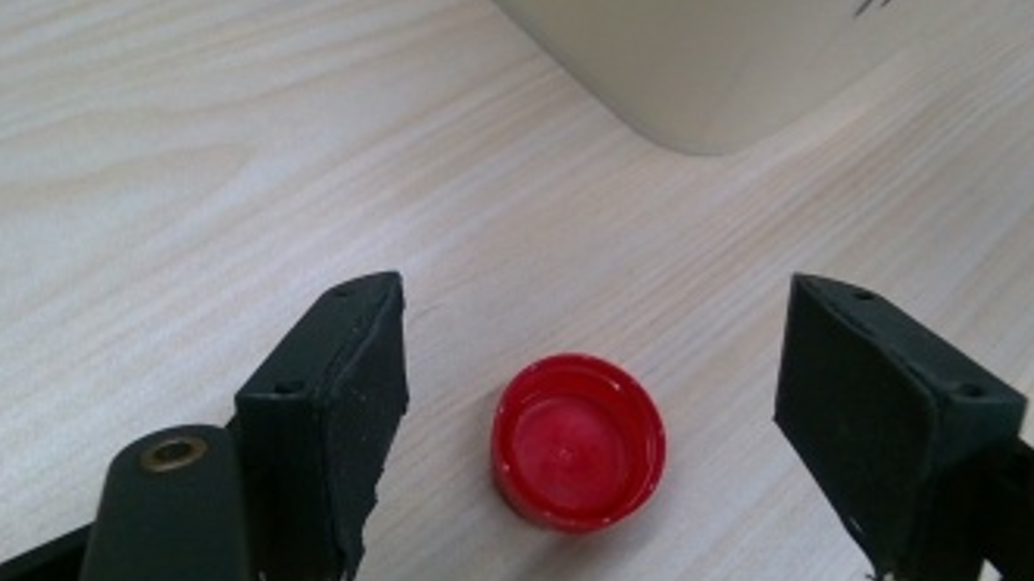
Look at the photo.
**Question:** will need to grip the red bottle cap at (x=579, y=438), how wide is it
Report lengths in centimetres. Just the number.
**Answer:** 3.3

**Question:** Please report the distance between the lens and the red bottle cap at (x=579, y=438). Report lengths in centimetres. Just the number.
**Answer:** 13.3

